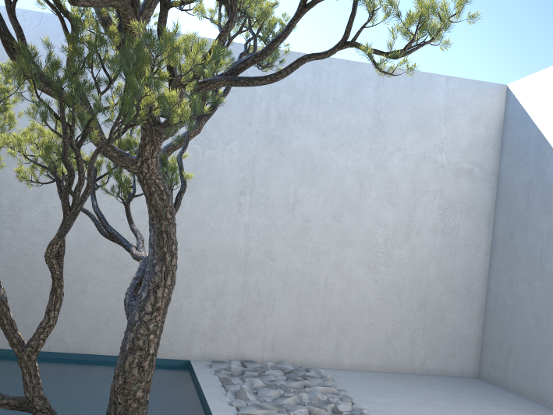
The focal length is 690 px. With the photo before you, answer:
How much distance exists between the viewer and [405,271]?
626cm

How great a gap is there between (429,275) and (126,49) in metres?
4.64

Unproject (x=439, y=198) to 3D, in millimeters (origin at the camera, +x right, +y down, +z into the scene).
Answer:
(1499, -81, 6356)

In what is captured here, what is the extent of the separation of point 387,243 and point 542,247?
1327 millimetres

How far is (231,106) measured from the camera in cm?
602

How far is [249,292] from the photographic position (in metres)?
5.97

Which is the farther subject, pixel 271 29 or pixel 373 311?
pixel 373 311

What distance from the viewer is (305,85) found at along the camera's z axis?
6.15 meters

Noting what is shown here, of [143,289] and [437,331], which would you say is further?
[437,331]

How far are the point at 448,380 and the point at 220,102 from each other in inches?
149

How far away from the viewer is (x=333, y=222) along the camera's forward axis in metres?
6.15

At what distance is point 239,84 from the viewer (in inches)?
94.9

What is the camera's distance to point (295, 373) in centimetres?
560

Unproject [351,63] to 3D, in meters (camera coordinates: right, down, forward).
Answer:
(0.67, -1.27, 6.25)

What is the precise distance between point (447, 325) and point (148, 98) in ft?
15.8

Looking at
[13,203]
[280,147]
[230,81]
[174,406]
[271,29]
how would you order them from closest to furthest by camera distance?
[230,81]
[271,29]
[174,406]
[13,203]
[280,147]

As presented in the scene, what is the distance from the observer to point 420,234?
630 centimetres

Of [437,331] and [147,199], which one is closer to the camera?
[147,199]

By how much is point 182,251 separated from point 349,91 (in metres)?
2.05

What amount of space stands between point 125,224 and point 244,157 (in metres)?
1.16

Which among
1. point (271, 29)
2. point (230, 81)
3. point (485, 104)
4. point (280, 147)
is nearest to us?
point (230, 81)

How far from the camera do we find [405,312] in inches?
246

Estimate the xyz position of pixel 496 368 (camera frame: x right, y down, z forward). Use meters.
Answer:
(1.97, 1.44, 6.06)
